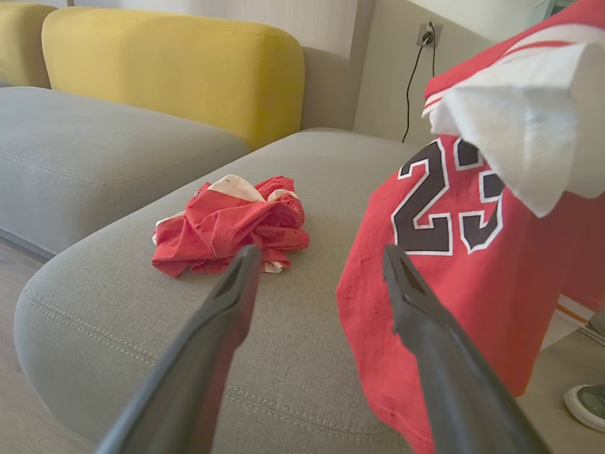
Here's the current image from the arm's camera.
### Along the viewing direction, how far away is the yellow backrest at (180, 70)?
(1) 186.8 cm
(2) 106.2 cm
(2) 106.2 cm

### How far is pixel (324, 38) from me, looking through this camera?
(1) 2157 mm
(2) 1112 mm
(2) 1112 mm

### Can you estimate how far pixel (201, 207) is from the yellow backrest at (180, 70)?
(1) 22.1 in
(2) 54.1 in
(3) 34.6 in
(3) 34.6 in

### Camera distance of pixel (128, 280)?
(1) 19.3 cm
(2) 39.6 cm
(2) 39.6 cm

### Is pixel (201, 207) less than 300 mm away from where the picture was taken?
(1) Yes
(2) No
(2) No

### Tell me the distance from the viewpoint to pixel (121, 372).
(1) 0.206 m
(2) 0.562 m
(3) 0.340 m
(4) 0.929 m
(3) 0.340 m

